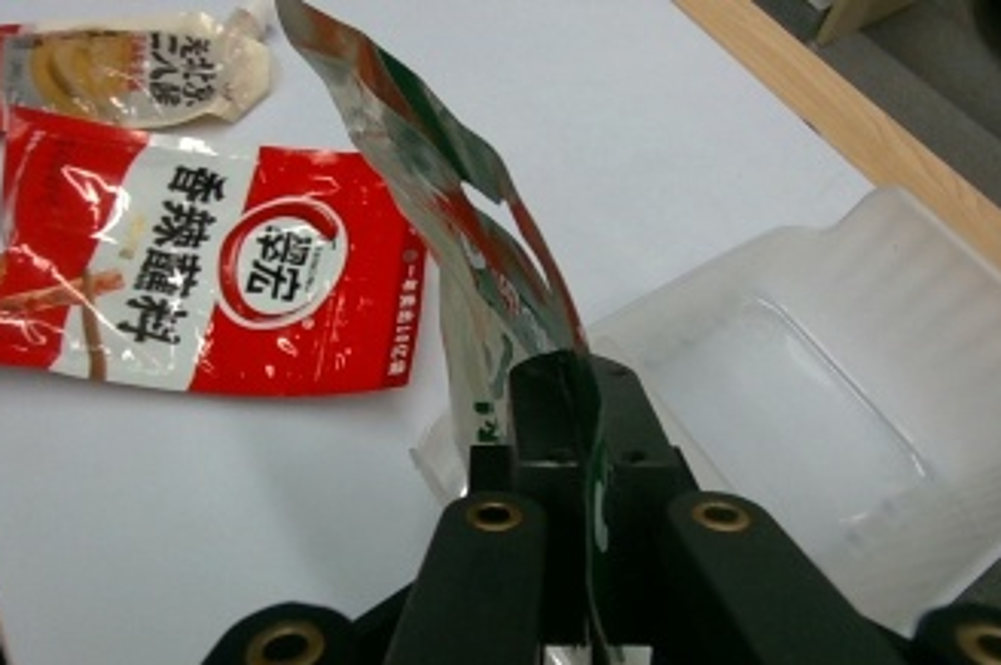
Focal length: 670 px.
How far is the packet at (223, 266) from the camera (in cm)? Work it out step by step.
Physical size ≈ 19.6 cm
Opposite edges: (3, 237), (424, 293)
Size in the image = √((424 − 3)² + (293 − 237)²) = 425 px
Distance from the camera = focal length × physical size / size in the image = 670 × 19.6 / 425 = 30.9 cm
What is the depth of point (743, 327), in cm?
34.4
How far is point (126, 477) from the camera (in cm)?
27.7
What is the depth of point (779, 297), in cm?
34.7
